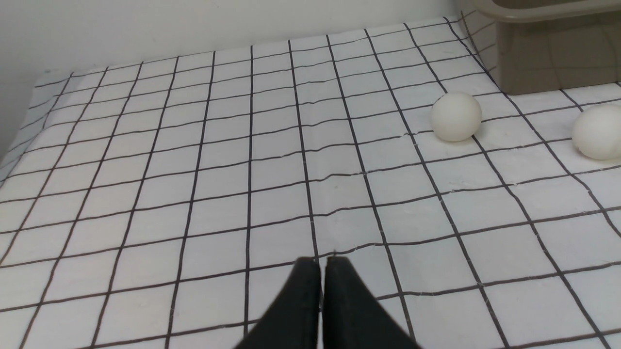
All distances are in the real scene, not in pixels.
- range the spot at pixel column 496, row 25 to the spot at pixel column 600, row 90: 124mm
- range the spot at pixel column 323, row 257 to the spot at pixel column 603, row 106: 229mm
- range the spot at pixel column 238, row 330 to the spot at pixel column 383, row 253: 104mm
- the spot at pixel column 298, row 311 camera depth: 86mm
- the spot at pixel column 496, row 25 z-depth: 349mm
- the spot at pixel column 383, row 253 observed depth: 289mm
